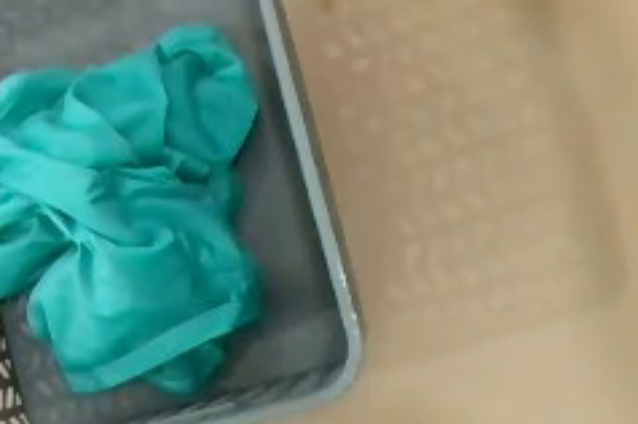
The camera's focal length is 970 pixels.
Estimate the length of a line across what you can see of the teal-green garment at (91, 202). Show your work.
Physical size ≈ 16.0 cm
Opposite edges: (89, 69), (94, 391)
Apparent size = √((94 − 89)² + (391 − 69)²) = 322 px
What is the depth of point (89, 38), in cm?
52.3
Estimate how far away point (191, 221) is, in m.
0.447
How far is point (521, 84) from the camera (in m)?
0.511
